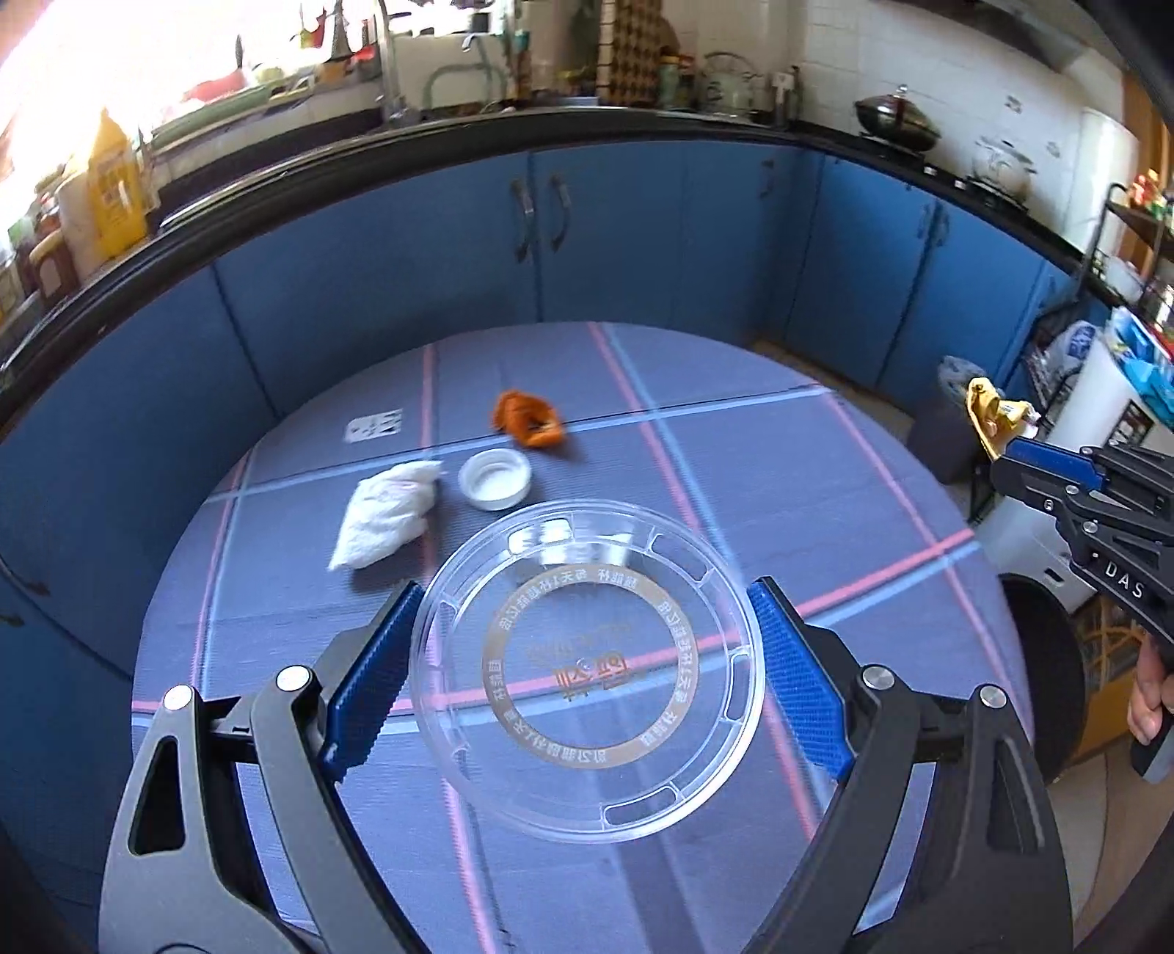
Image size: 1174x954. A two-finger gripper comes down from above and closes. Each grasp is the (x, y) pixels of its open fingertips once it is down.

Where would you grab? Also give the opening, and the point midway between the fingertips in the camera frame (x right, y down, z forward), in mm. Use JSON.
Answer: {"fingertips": [[342, 509], [453, 534]], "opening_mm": 78, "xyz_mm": [-109, 27, 243]}

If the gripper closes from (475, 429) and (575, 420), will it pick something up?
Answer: Yes

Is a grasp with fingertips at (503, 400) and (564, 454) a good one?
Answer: Yes

